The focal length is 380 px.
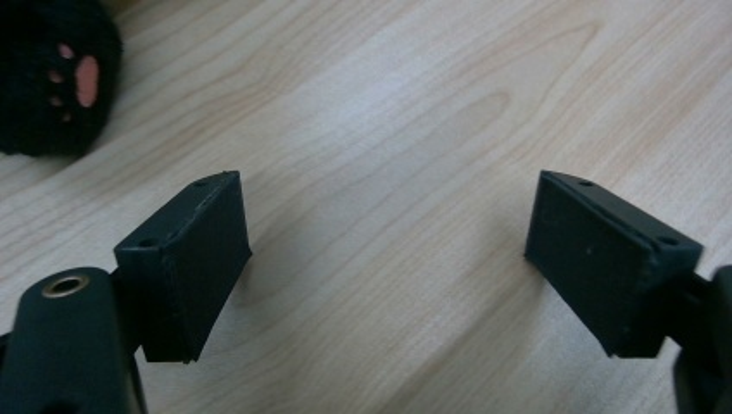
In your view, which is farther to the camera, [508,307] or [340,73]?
[340,73]

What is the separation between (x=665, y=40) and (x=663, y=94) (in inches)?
0.97

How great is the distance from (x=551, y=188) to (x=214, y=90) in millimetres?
105

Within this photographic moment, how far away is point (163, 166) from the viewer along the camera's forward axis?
11.2cm

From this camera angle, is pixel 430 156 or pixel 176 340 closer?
pixel 176 340

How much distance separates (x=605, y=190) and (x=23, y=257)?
14.8cm

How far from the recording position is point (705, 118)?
0.397 feet

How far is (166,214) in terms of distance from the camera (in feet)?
0.236

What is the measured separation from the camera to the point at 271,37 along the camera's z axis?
132 mm

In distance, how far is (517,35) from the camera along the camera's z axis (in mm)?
133

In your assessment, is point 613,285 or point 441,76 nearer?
point 613,285

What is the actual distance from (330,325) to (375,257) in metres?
0.021

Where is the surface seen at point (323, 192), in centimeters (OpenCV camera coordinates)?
(-1.2, -0.4, 10.9)

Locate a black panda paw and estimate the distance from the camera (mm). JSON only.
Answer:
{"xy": [56, 81], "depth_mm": 90}

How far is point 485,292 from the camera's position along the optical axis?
99 mm

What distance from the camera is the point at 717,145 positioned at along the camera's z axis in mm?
117

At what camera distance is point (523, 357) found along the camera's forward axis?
0.093 metres

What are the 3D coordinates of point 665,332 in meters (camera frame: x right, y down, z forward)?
(0.057, 0.024, 0.070)
